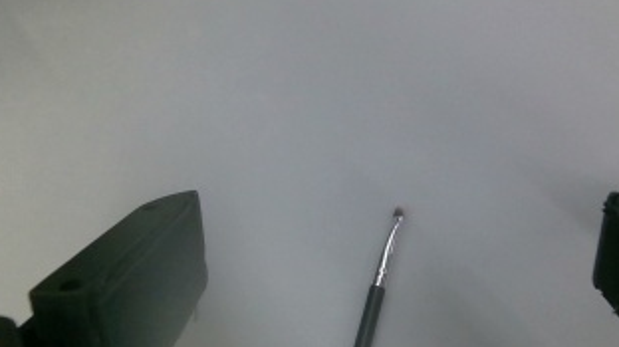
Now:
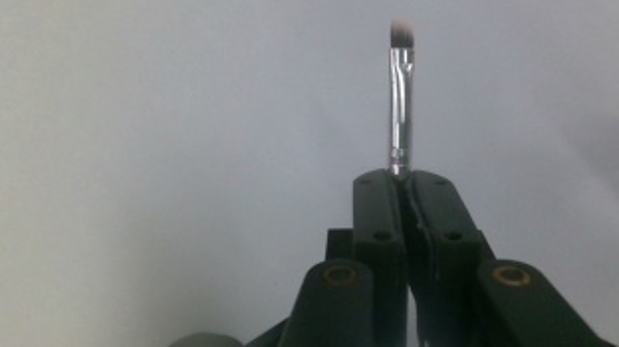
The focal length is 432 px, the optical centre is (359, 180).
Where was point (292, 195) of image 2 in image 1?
[296, 263]
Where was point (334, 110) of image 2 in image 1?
[336, 184]
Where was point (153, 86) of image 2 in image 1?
[169, 170]
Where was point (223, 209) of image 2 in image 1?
[227, 279]
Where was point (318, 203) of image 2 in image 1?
[321, 269]
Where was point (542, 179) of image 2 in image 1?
[538, 237]
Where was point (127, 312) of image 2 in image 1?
out of view
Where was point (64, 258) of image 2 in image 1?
hidden
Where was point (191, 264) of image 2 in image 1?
[190, 336]
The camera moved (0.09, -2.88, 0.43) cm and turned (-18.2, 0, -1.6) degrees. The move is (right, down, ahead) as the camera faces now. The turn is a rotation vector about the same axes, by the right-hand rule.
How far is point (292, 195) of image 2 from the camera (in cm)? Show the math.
In image 1: (296, 263)
Lens distortion: small
Without the rotation = (296, 263) rotated by (18.2, 0, 1.6) degrees = (296, 123)
Shift in y = 123 - 195 = -72 px
Pixels from centre = 123 - 180 = -57 px
Depth = (focal length * move down - pixels from centre * move ahead) / shift = (432 * (-2.88) - (-57) * 0.43) / (-72) = (-1244.16 - (-24.51)) / (-72) = -1219.65 / (-72) = 16.9 cm
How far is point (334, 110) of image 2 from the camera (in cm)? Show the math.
In image 1: (336, 184)
Lens distortion: small
Without the rotation = (336, 184) rotated by (18.2, 0, 1.6) degrees = (337, 42)
Shift in y = 42 - 110 = -68 px
Pixels from centre = 42 - 180 = -138 px
Depth = (focal length * move down - pixels from centre * move ahead) / shift = (432 * (-2.88) - (-138) * 0.43) / (-68) = (-1244.16 - (-59.34)) / (-68) = -1184.82 / (-68) = 17.4 cm
